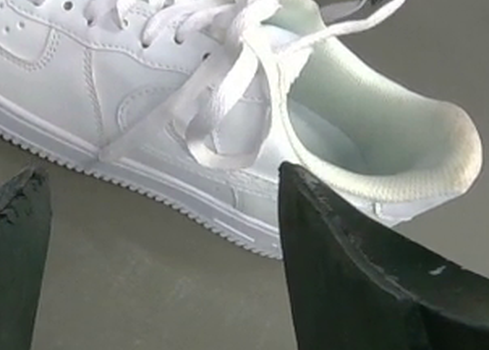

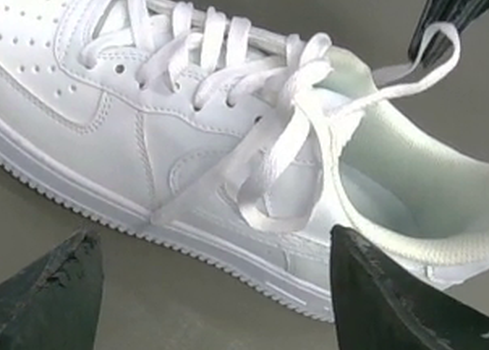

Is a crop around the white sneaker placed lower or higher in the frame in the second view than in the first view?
Lower.
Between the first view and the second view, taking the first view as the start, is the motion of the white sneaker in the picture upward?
No.
